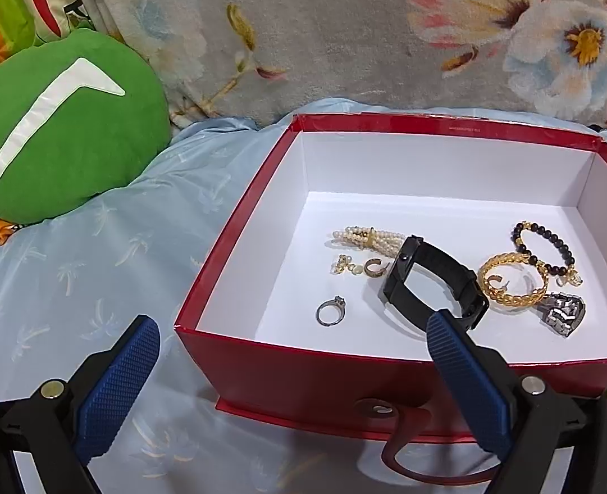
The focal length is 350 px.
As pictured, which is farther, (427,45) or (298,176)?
(427,45)

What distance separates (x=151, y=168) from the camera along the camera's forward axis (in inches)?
17.72

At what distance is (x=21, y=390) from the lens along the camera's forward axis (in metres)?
0.200

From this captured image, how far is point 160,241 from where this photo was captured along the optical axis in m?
0.328

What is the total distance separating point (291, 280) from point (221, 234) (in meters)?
0.103

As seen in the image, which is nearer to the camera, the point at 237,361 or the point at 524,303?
the point at 237,361

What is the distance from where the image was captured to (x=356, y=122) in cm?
30.4

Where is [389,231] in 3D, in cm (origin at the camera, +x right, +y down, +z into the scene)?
(8.0, -1.3, 31.1)

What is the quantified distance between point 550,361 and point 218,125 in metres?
0.520

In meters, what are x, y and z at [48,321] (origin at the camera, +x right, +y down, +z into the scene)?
(-0.241, 0.078, 0.259)

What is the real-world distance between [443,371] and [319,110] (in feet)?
1.301

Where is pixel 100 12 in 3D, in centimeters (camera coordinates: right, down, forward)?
(-32.3, -36.6, 38.3)

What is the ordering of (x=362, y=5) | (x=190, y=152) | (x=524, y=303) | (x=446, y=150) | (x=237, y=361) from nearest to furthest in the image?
(x=237, y=361), (x=524, y=303), (x=446, y=150), (x=362, y=5), (x=190, y=152)

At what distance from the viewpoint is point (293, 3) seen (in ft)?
1.144

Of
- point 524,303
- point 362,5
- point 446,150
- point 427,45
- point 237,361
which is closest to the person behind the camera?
point 237,361

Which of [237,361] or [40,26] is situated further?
[40,26]

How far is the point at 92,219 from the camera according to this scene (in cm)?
37.9

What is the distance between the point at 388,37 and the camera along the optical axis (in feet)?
1.205

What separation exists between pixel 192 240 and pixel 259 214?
0.375 ft

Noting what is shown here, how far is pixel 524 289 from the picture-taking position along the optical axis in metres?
0.239

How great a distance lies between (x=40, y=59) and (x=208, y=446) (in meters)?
0.553

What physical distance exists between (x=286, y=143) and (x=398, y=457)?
0.254 metres

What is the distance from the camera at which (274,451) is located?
0.179m
